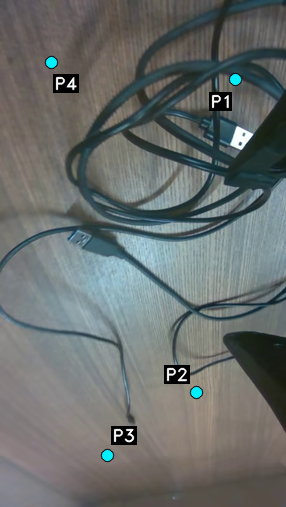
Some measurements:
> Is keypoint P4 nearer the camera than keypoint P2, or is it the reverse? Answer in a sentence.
Of the two, keypoint P4 and keypoint P2, the one nearest the camera is keypoint P4.
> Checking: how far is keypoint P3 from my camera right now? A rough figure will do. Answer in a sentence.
Keypoint P3 appears at a camera distance of 19 in.
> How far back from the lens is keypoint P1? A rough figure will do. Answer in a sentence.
Seen from the camera, keypoint P1 lies at a depth of 6 in.
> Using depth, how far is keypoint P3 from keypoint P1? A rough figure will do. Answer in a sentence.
The estimated distance from keypoint P1 to keypoint P3 is 24 in.
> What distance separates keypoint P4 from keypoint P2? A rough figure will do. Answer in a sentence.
The segment joining keypoint P4 and keypoint P2 has a length of 16 in.
